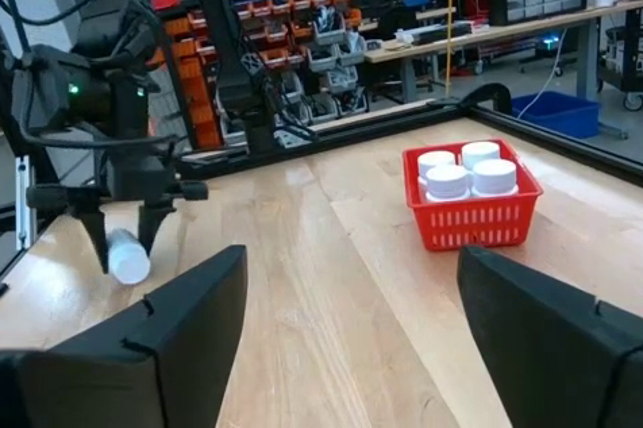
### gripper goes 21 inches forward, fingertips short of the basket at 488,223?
nope

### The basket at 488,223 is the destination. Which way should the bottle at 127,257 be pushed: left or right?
right

